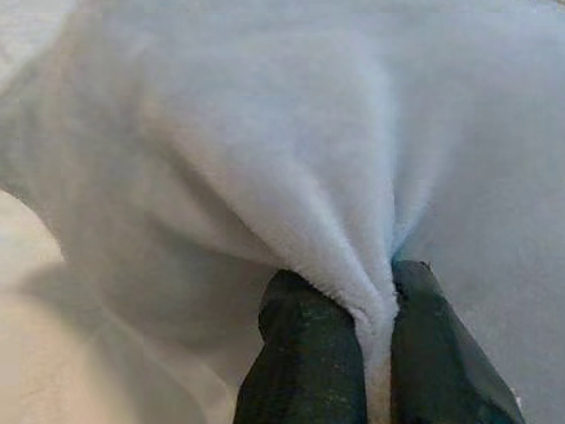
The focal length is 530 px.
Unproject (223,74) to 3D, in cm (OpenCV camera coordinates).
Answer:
(-1.3, -3.0, 11.7)

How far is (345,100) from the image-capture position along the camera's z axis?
0.108 meters

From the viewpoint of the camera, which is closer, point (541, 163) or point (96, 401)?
point (541, 163)

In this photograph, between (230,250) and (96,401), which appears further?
(96,401)

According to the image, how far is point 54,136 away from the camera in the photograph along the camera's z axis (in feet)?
0.567

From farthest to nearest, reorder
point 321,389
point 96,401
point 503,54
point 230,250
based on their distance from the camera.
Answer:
point 96,401
point 503,54
point 230,250
point 321,389

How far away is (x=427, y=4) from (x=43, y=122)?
13.1 centimetres

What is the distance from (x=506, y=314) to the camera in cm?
9.7

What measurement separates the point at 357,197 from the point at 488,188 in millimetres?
39

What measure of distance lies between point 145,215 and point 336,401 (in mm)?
76

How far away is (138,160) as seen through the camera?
0.124 meters

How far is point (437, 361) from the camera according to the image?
6.4cm

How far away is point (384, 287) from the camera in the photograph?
0.075 metres

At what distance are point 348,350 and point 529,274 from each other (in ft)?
0.170

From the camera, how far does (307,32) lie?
0.138m

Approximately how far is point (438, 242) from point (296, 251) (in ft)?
0.119

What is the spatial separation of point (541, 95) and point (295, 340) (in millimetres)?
93

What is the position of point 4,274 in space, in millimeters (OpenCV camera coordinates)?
(-180, 41, 350)

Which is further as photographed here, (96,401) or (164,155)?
(96,401)

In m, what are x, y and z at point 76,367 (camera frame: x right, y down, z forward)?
(-0.114, 0.087, 0.295)

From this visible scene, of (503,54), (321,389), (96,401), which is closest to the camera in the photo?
(321,389)

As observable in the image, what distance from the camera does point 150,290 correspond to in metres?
0.135

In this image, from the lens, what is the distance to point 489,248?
0.104 m
